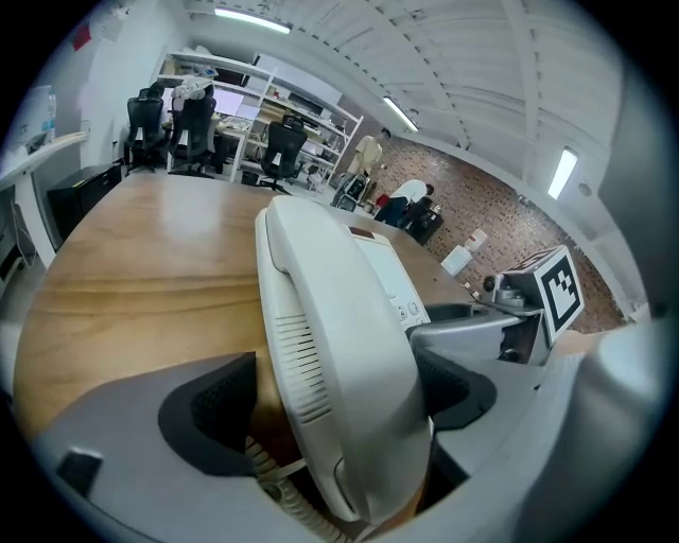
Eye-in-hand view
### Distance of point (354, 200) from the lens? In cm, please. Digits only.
258.7

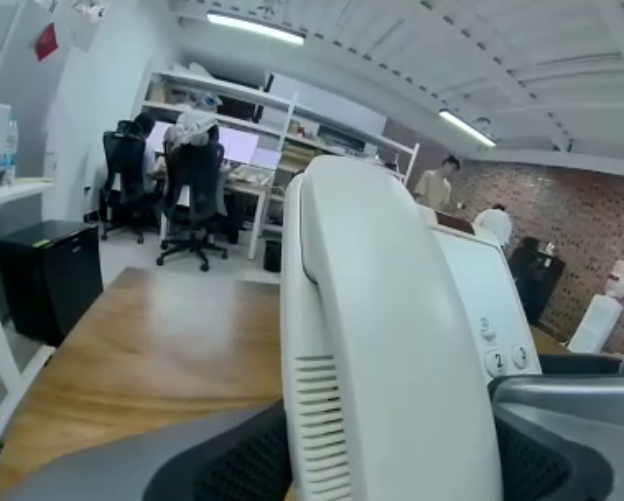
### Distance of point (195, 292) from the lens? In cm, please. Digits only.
40.2

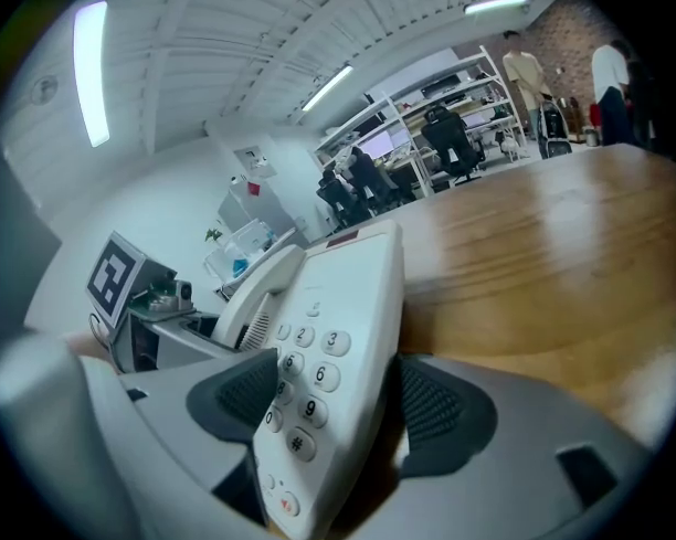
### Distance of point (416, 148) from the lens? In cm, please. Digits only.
236.2

